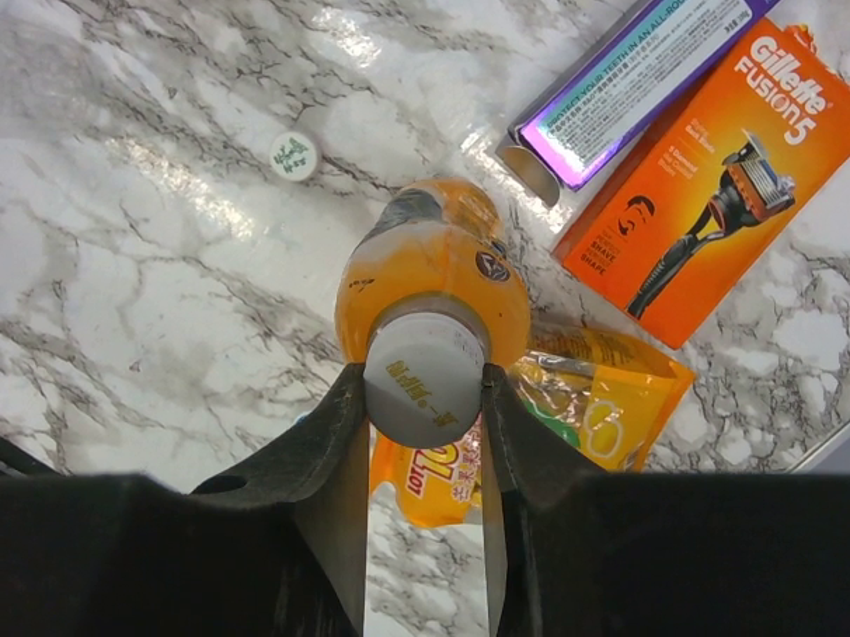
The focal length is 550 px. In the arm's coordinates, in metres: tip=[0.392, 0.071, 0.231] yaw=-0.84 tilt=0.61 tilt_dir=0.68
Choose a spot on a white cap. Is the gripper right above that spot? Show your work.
White cap: pixel (421, 392)
Spot straight below the gripper: (430, 375)
Gap right in the picture ≈ -0.002 m
Gap up in the picture ≈ 0.001 m
Picture right, in the arm's axes = (cos(yaw), sin(yaw)) = (cos(-0.84), sin(-0.84)) = (0.667, -0.745)
Picture up, in the arm's axes = (-sin(yaw), cos(yaw)) = (0.745, 0.667)
Move = gap right × picture right + gap up × picture up = -0.002 × (0.667, -0.745) + 0.001 × (0.745, 0.667) = (-0.001, 0.002) m
Goal = tip + move = (0.392, 0.071) + (-0.001, 0.002) = (0.391, 0.073) m
Length of the move = √((-0.001)² + 0.002²) = 0.002 m
Lined up (within 0.02 m)? 0.002 < 0.02, so yes
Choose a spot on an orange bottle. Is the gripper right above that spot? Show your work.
Orange bottle: pixel (428, 265)
Spot straight below the gripper: (430, 375)
Gap right in the picture ≈ 0.000 m
Gap up in the picture ≈ 0.027 m
Picture right, in the arm's axes = (cos(yaw), sin(yaw)) = (cos(-0.84), sin(-0.84)) = (0.667, -0.745)
Picture up, in the arm's axes = (-sin(yaw), cos(yaw)) = (0.745, 0.667)
Move = gap right × picture right + gap up × picture up = 0.000 × (0.667, -0.745) + 0.027 × (0.745, 0.667) = (0.020, 0.018) m
Goal = tip + move = (0.392, 0.071) + (0.020, 0.018) = (0.412, 0.089) m
Length of the move = √(0.020² + 0.018²) = 0.027 m
Lined up (within 0.02 m)? 0.027 ≥ 0.02, so no
